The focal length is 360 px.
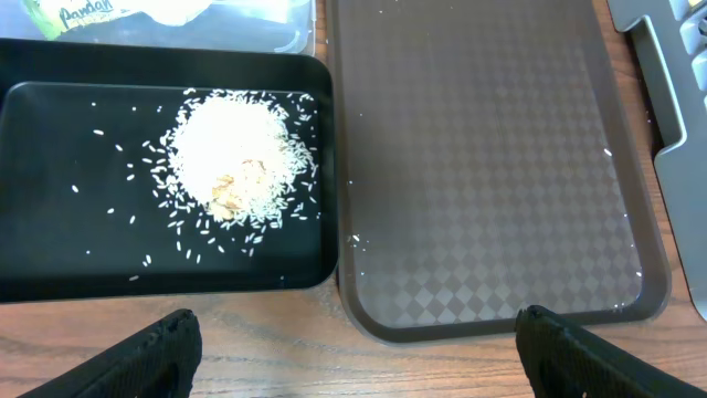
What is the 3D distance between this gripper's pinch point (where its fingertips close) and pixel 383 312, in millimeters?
201

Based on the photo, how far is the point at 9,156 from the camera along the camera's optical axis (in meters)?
0.272

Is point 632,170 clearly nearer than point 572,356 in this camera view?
No

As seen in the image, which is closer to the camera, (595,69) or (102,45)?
(102,45)

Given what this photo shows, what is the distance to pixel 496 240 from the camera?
31.9cm

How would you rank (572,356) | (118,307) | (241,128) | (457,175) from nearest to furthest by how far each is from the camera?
(572,356) → (118,307) → (241,128) → (457,175)

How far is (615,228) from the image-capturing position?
0.341 metres

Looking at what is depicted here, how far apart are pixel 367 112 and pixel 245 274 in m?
0.177

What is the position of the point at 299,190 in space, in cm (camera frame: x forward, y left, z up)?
(30.2, 4.7, 0.8)

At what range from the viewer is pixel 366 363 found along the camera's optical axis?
27.8cm

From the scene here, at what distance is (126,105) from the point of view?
298 millimetres

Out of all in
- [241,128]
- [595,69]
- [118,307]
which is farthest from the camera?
[595,69]

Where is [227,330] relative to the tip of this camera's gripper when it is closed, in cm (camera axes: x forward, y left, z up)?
(17.3, 9.6, -6.4)

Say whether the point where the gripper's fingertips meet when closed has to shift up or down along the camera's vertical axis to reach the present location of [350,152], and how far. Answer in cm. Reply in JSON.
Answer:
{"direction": "up", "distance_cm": 7.6}

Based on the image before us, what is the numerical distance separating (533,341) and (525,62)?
37.1 centimetres

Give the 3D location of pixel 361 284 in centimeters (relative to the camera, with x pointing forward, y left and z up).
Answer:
(29.0, -0.4, -6.8)

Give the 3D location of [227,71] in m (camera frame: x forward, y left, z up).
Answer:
(0.301, 0.109, 0.108)

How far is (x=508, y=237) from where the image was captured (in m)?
0.322

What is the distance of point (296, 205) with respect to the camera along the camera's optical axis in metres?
0.299

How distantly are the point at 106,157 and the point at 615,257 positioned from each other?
1.489ft

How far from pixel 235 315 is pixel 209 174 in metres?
0.114

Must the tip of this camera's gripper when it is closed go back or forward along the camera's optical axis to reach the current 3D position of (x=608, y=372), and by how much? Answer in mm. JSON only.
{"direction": "back", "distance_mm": 35}

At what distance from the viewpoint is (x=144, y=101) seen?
301 millimetres

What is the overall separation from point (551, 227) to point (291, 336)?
25.1cm

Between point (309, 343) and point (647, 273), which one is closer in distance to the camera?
point (309, 343)

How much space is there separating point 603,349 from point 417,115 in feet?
0.965

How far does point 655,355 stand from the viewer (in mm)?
316
